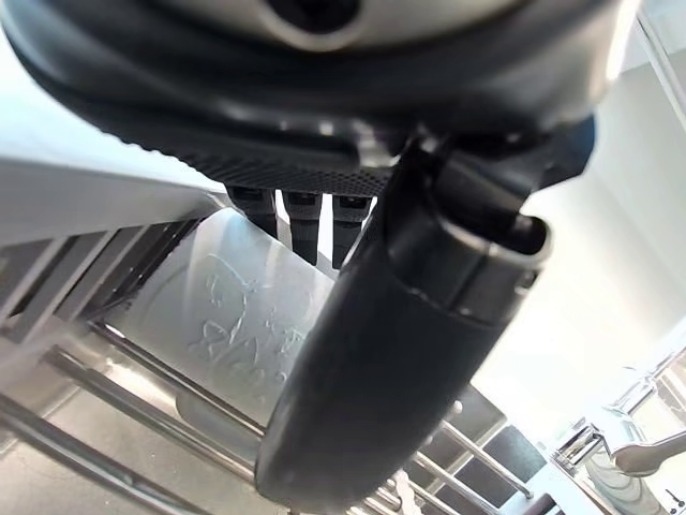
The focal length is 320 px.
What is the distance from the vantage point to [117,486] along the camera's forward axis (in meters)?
0.120

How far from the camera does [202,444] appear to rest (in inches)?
5.44

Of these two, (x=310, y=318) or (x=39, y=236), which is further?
(x=310, y=318)

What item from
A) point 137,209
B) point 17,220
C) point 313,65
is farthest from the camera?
point 137,209

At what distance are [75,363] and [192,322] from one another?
2.77 inches

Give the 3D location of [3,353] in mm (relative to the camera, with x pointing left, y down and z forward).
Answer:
(110, 26, 100)

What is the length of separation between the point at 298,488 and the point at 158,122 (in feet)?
0.245

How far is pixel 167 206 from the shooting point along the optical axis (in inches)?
4.17

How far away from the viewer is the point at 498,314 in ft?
0.172

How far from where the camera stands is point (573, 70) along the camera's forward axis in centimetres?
4.2

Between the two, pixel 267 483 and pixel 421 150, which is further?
pixel 267 483

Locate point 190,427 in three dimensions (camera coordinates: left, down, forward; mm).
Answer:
(70, 66, 137)

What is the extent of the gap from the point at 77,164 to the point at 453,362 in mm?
87

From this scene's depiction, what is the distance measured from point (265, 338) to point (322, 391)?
0.048m

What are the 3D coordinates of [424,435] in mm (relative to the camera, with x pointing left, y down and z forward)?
(-13, 31, 62)

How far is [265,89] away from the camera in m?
0.044

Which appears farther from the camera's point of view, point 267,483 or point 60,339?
point 60,339

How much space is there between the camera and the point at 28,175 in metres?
0.062

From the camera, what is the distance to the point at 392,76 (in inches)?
1.67

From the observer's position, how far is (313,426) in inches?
2.48

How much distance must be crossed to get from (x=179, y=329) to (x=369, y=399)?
7.0cm

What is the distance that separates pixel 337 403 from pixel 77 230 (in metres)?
0.078

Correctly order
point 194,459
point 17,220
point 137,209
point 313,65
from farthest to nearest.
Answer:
point 194,459 → point 137,209 → point 17,220 → point 313,65
